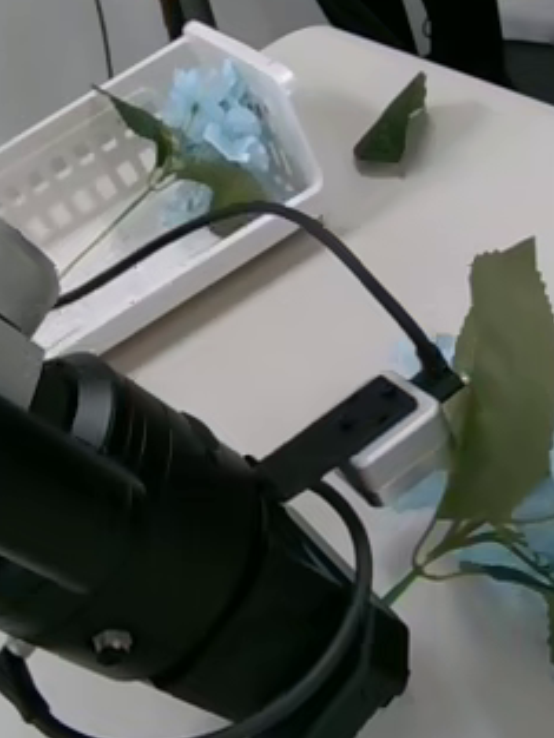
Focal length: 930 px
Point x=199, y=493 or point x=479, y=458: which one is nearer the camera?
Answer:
Point x=199, y=493 is closest.
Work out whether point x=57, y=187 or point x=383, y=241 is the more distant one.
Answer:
Point x=57, y=187 is farther.
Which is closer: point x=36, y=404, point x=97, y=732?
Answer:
Point x=36, y=404, by the look of it.
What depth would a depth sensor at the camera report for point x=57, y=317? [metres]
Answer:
0.794m or so.
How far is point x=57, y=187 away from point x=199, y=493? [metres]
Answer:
It's about 0.659m.
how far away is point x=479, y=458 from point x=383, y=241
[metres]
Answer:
The distance is about 0.359m.
